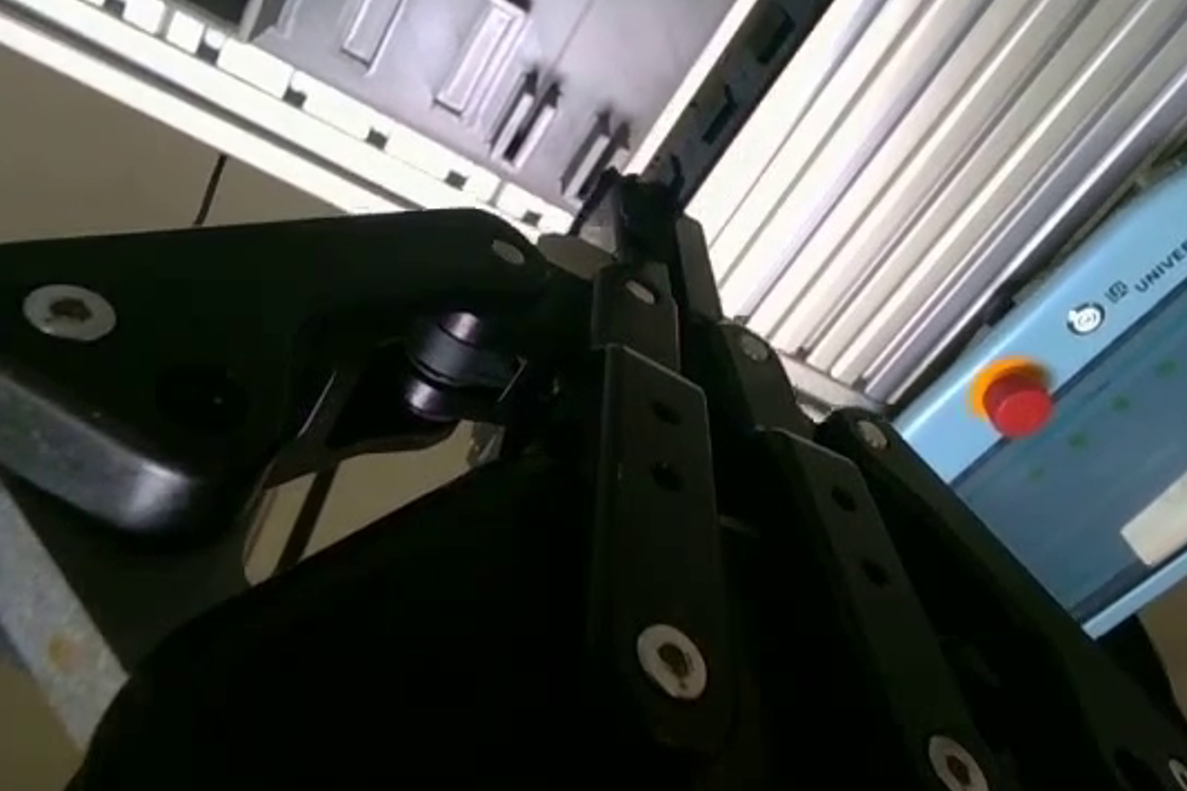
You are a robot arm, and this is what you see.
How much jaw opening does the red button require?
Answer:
About 0.028 m.
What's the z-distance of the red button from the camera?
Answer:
About 0.404 m.
